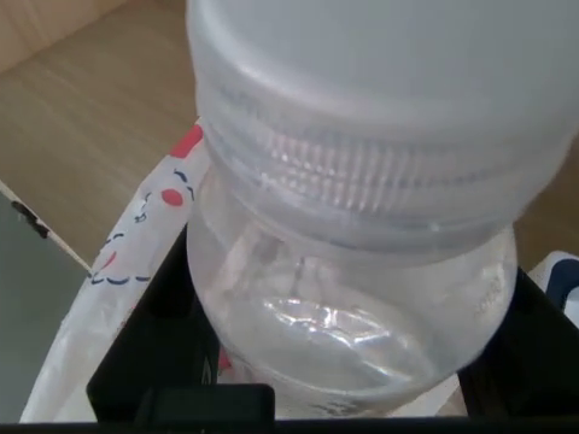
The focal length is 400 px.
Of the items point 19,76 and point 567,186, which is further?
point 19,76

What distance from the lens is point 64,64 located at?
0.540 metres

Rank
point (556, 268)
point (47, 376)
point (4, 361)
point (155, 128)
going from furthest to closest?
1. point (4, 361)
2. point (155, 128)
3. point (556, 268)
4. point (47, 376)

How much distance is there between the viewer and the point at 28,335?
1052 millimetres

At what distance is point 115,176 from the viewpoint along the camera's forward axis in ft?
1.374

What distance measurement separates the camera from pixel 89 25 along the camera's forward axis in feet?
1.772

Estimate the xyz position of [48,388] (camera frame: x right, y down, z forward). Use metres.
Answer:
(-0.104, 0.075, 0.168)

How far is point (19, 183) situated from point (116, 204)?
124 mm

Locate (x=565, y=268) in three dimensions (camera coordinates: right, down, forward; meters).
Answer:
(0.163, 0.030, 0.229)

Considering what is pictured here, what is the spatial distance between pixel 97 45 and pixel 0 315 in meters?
0.924

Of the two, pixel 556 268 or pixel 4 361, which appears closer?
pixel 556 268

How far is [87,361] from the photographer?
0.176 meters

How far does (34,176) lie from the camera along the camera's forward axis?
1.404 feet

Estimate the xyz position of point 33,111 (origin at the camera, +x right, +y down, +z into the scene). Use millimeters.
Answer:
(-330, -136, 500)

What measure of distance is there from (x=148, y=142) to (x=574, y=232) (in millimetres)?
430

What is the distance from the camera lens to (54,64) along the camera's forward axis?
53.1 centimetres

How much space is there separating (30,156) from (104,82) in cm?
14.6

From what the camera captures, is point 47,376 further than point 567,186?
No

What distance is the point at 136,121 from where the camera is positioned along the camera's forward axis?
0.472 metres

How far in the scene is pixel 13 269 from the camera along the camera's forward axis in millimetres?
1190

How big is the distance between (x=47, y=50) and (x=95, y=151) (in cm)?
19.5

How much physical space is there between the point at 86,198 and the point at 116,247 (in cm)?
23.7

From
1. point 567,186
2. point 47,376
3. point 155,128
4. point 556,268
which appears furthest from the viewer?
point 155,128
